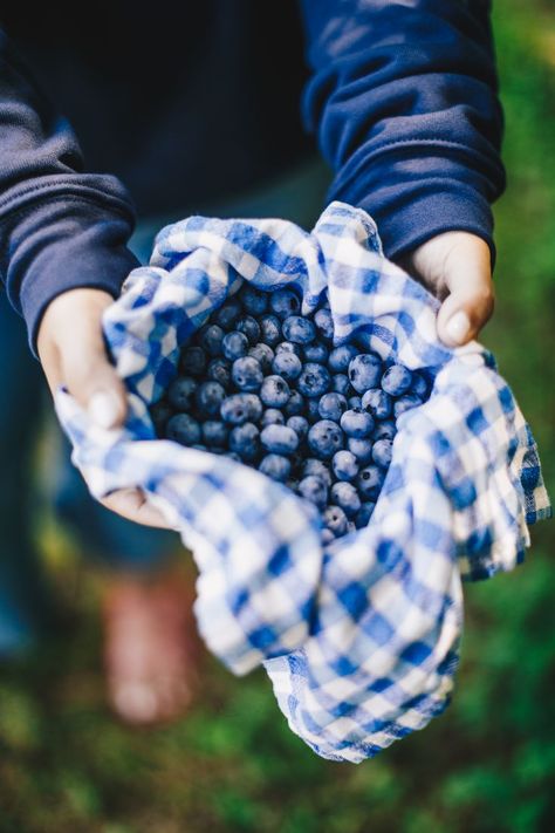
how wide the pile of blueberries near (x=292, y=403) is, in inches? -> About 4.1 in, judging by the image.
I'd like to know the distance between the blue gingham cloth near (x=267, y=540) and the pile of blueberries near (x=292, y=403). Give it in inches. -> Close to 3.1 in.
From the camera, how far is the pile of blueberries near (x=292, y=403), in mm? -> The camera is 530 mm from the pile of blueberries near (x=292, y=403).
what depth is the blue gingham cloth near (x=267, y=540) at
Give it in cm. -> 47.4 cm.
